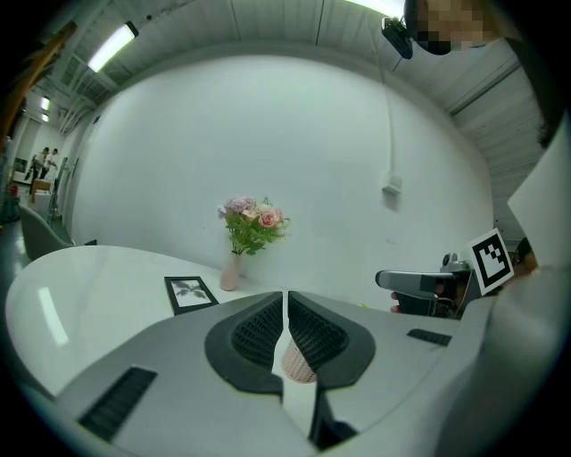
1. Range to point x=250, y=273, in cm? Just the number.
54.0
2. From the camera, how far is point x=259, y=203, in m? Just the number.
0.425
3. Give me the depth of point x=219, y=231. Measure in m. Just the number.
0.539
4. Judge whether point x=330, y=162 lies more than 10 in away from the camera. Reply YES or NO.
YES.
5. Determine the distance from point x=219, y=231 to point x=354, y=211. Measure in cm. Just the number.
58.7
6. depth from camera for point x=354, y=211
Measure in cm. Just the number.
54.9
